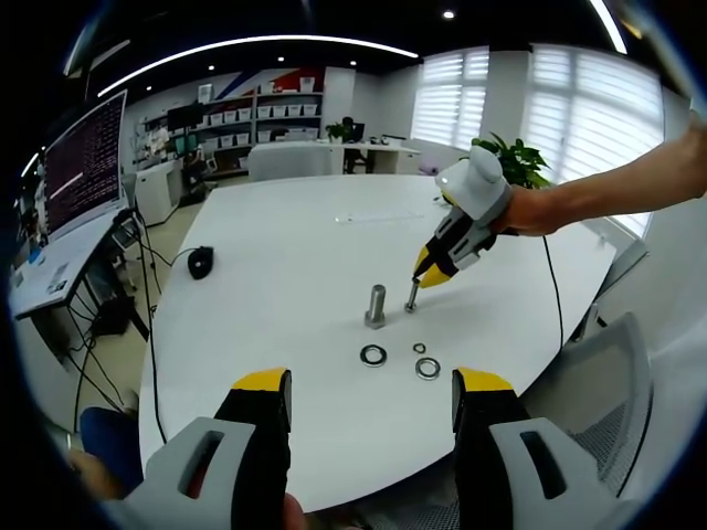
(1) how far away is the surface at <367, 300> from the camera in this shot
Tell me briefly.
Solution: The distance from the camera to the surface at <367, 300> is 39.2 cm.
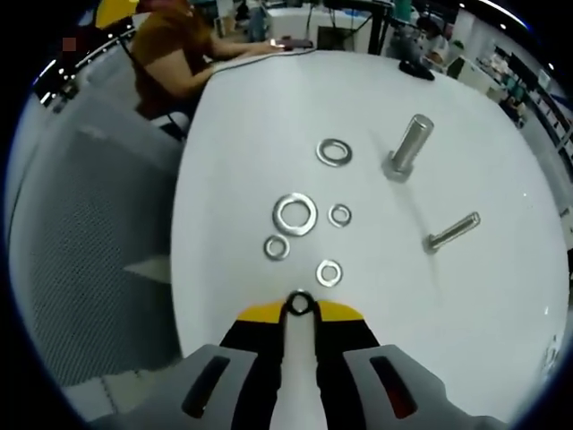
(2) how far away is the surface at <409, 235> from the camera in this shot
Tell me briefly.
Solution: The distance from the camera to the surface at <409, 235> is 13.9 cm.
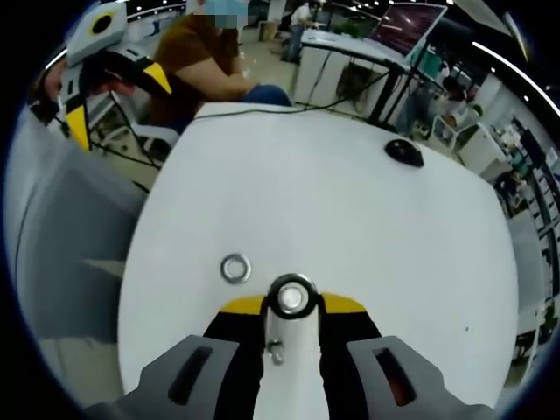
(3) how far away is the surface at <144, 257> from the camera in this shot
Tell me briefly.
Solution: The distance from the camera to the surface at <144, 257> is 19.0 cm.
